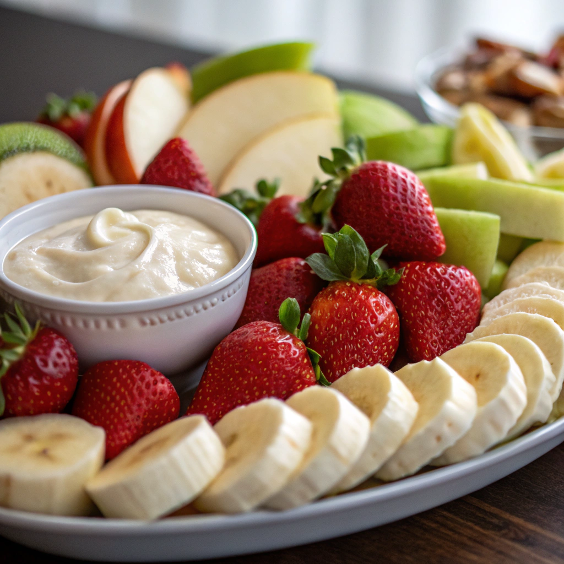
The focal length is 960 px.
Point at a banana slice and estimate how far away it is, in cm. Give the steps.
Location: (160, 470)
Endpoints: (97, 505), (218, 438)
Apparent span = √((218 - 97)² + (505 - 438)²) = 138 px
Real span ≈ 3.4 cm
Depth = focal length × real span / apparent span = 960 × 3.4 / 138 = 23.7 cm
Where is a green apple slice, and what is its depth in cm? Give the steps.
Location: (252, 114)
Endpoints: (189, 142), (329, 79)
Apparent span = √((329 - 189)² + (142 - 79)²) = 154 px
Real span ≈ 6.5 cm
Depth = focal length × real span / apparent span = 960 × 6.5 / 154 = 40.5 cm
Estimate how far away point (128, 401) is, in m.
0.257
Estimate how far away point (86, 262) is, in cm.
27.2
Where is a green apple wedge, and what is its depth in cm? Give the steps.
Location: (248, 66)
Endpoints: (191, 80), (314, 45)
Apparent span = √((314 - 191)² + (80 - 45)²) = 128 px
Real span ≈ 5.6 cm
Depth = focal length × real span / apparent span = 960 × 5.6 / 128 = 42.0 cm
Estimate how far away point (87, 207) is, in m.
0.303
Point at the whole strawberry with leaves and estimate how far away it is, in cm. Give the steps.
Location: (352, 306)
Endpoints: (347, 225), (355, 366)
Apparent span = √((355 - 347)² + (366 - 225)²) = 141 px
Real span ≈ 4.1 cm
Depth = focal length × real span / apparent span = 960 × 4.1 / 141 = 27.9 cm
